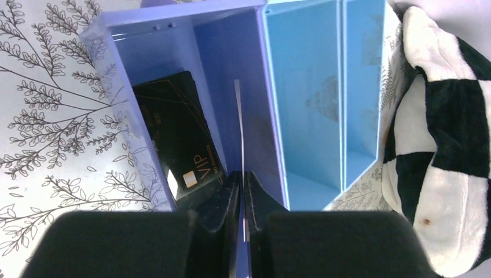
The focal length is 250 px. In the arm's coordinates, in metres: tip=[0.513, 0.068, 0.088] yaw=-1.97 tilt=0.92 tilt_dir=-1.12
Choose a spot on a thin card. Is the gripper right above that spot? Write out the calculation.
Thin card: pixel (242, 147)
Where the gripper would land: (199, 154)
Offset right in the picture ~ 0.018 m
Offset up in the picture ~ 0.008 m
Picture right, in the arm's axes = (cos(yaw), sin(yaw)) = (cos(-1.97), sin(-1.97)) = (-0.389, -0.921)
Picture up, in the arm's axes = (-sin(yaw), cos(yaw)) = (0.921, -0.389)
Move = offset right * picture right + offset up * picture up = 0.018 * (-0.389, -0.921) + 0.008 * (0.921, -0.389) = (0.000, -0.020) m
Target = tip + move = (0.513, 0.068) + (0.000, -0.020) = (0.513, 0.048) m
Length of the move = sqrt(0.000**2 + (-0.020)**2) = 0.02000 m
Lined up (within 0.02 m)? 0.02000 >= 0.02, so no
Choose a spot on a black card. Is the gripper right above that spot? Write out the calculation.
Black card: pixel (179, 139)
Where the gripper would land: (199, 154)
Offset right in the picture ~ -0.016 m
Offset up in the picture ~ 0.014 m
Picture right, in the arm's axes = (cos(yaw), sin(yaw)) = (cos(-1.97), sin(-1.97)) = (-0.389, -0.921)
Picture up, in the arm's axes = (-sin(yaw), cos(yaw)) = (0.921, -0.389)
Move = offset right * picture right + offset up * picture up = -0.016 * (-0.389, -0.921) + 0.014 * (0.921, -0.389) = (0.019, 0.009) m
Target = tip + move = (0.513, 0.068) + (0.019, 0.009) = (0.532, 0.077) m
Length of the move = sqrt(0.019**2 + 0.009**2) = 0.021 m
Lined up (within 0.02 m)? 0.021 >= 0.02, so no
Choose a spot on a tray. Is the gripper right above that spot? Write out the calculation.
Tray: pixel (173, 15)
Where the gripper would land: (199, 154)
Offset right in the picture ~ -0.044 m
Offset up in the picture ~ 0.078 m
Picture right, in the arm's axes = (cos(yaw), sin(yaw)) = (cos(-1.97), sin(-1.97)) = (-0.389, -0.921)
Picture up, in the arm's axes = (-sin(yaw), cos(yaw)) = (0.921, -0.389)
Move = offset right * picture right + offset up * picture up = -0.044 * (-0.389, -0.921) + 0.078 * (0.921, -0.389) = (0.089, 0.010) m
Target = tip + move = (0.513, 0.068) + (0.089, 0.010) = (0.602, 0.078) m
Length of the move = sqrt(0.089**2 + 0.010**2) = 0.090 m
Lined up (within 0.02 m)? 0.090 >= 0.02, so no
